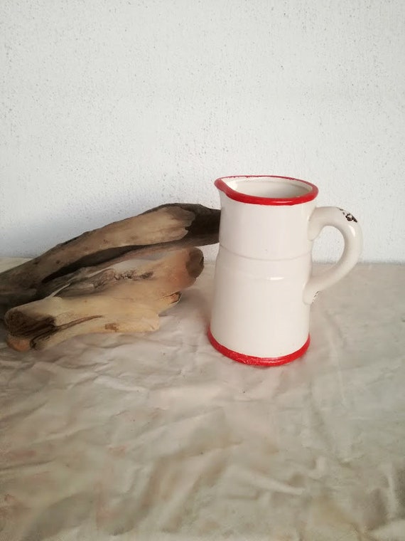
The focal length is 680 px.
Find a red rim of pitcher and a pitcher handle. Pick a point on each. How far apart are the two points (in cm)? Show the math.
Red rim of pitcher: pixel (265, 199), depth ~ 66.5 cm
Pitcher handle: pixel (348, 250), depth ~ 69.6 cm
Offset in the image plane ~ 10.0 cm
Depth offset = 69.6 - 66.5 = 3.1 cm
Straight-line distance = sqrt(offset in the image plane**2 + depth offset**2) = sqrt(10.0**2 + 3.1**2) = 10.5 cm
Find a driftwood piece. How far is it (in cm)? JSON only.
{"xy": [105, 302], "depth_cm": 75.6}
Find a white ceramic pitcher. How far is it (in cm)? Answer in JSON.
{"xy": [271, 266], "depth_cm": 68.8}
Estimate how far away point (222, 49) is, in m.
0.840
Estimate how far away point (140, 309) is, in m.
0.779
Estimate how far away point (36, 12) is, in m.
0.827
